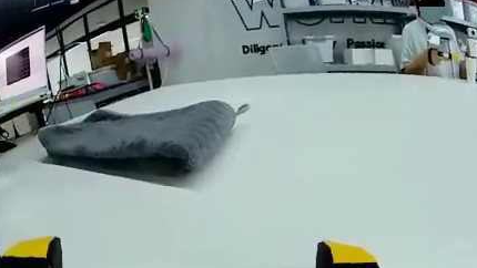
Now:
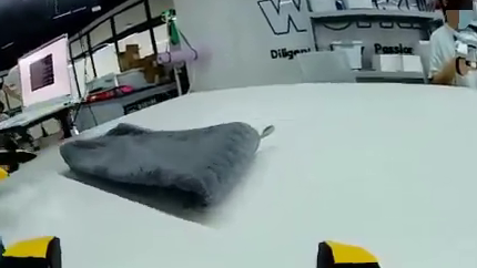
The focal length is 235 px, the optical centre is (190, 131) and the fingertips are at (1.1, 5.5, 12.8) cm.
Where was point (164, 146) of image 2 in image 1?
[144, 124]
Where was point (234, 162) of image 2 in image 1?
[214, 131]
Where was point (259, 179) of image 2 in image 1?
[235, 153]
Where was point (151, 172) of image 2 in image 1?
[133, 143]
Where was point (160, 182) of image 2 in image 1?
[143, 152]
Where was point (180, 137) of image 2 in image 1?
[158, 117]
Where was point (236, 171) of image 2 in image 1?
[217, 139]
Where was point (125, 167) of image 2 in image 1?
[107, 143]
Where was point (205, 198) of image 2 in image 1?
[188, 162]
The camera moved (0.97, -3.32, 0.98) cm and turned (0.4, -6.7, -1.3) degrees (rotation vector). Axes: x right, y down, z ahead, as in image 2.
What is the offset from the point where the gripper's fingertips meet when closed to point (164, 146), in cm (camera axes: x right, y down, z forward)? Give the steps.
Same point in image 1: (144, 124)
Lens distortion: small
Without the rotation = (144, 124) rotated by (-0.4, 6.7, 1.3) degrees = (172, 125)
Shift in y = 125 - 146 = -21 px
Pixels from centre = 125 - 131 = -6 px
Depth = (focal length × move down - pixels from centre × move ahead) / shift = (235 × (-3.32) - (-6) × 0.98) / (-21) = (-780.2 - (-5.88)) / (-21) = -774.32 / (-21) = 36.9 cm
Right of the camera = (x - centre x) × depth / focal length = (164 - 190) × 36.9 / 235 = -4.1 cm
Down from the camera = (y - centre y) × depth / focal length = (146 - 131) × 36.9 / 235 = 2.4 cm
Offset = (right, down, depth) - fingertips = (-4.1, 2.4, 36.9) - (1.1, 5.5, 12.8) = (-5.2, -3.1, 24.1) cm
Would closing now pinch that exact spot? no
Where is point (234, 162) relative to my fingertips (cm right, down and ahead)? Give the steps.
Same point in image 1: (214, 131)
Lens distortion: small
Without the rotation = (214, 131) rotated by (-0.4, 6.7, 1.3) degrees = (242, 134)
Shift in y = 134 - 162 = -28 px
Pixels from centre = 134 - 131 = 3 px
Depth = (focal length × move down - pixels from centre × move ahead) / shift = (235 × (-3.32) - 3 × 0.98) / (-28) = (-780.2 - 2.94) / (-28) = -783.14 / (-28) = 28.0 cm
Right of the camera = (x - centre x) × depth / focal length = (234 - 190) × 28.0 / 235 = 5.2 cm
Down from the camera = (y - centre y) × depth / focal length = (162 - 131) × 28.0 / 235 = 3.7 cm
Offset = (right, down, depth) - fingertips = (5.2, 3.7, 28.0) - (1.1, 5.5, 12.8) = (4.1, -1.8, 15.2) cm
Would closing now pinch that exact spot? no
